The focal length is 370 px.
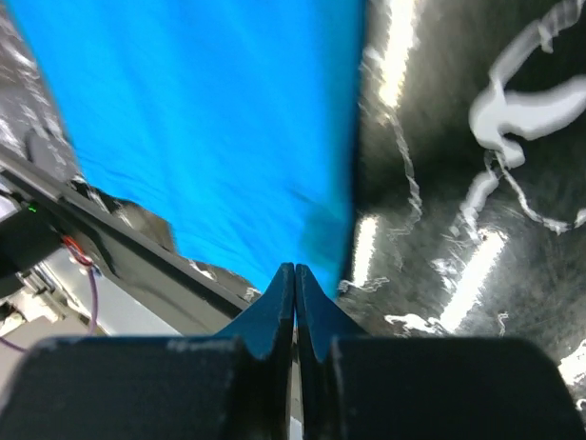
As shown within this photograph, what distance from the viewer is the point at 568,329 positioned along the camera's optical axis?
11.7cm

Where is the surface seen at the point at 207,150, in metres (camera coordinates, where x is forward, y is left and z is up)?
(0.171, 0.039, 0.031)

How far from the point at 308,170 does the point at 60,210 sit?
0.358m

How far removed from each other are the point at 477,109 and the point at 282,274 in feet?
0.253

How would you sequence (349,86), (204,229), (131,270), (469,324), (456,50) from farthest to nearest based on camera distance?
1. (131,270)
2. (204,229)
3. (469,324)
4. (349,86)
5. (456,50)

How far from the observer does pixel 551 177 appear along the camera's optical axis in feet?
0.305

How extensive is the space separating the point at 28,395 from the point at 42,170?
0.417 metres

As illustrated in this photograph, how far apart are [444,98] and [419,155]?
0.019 m

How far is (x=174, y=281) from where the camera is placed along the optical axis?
1.077 feet

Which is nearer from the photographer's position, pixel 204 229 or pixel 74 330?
pixel 204 229

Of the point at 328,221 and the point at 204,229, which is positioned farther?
the point at 204,229

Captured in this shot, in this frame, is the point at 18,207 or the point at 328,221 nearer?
the point at 328,221

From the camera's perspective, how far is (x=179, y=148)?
0.181 metres

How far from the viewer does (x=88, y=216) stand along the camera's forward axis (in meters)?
0.369

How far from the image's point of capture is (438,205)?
0.389 ft

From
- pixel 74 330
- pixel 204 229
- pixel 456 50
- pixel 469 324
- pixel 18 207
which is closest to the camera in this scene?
pixel 456 50

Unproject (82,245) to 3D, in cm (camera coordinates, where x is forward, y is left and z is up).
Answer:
(42.1, 23.8, -2.8)

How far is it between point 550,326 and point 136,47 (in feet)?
0.623

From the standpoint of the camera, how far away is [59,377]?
32 millimetres

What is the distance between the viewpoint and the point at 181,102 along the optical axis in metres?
0.161

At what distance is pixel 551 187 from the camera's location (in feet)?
0.309

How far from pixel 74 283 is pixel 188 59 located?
28.35 inches

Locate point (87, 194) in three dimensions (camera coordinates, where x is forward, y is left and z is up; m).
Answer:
(0.331, 0.182, 0.022)
